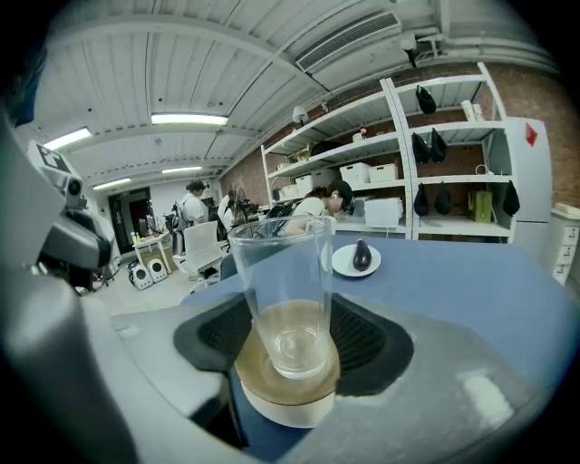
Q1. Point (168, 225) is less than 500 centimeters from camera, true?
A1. Yes.

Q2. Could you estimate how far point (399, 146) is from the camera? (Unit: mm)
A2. Looks like 1125 millimeters.

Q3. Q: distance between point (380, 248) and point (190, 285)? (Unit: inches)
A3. It comes to 92.7 inches.

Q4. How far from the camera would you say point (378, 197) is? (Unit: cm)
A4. Roughly 154.6 centimeters from the viewpoint.

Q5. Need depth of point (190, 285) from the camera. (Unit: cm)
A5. 170.8 centimeters.

